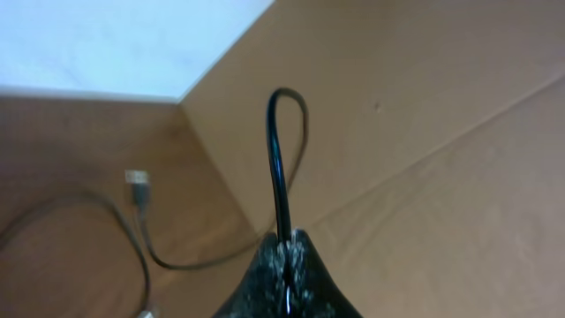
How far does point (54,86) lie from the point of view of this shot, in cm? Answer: 41.4 cm.
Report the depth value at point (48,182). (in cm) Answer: 39.0 cm.
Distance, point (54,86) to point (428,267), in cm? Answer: 64.5 cm.
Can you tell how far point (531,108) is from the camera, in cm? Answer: 40.0 cm.
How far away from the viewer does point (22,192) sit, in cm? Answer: 36.2 cm.
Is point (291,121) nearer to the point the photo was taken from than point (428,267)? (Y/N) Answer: N.
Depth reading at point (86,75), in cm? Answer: 42.8 cm.
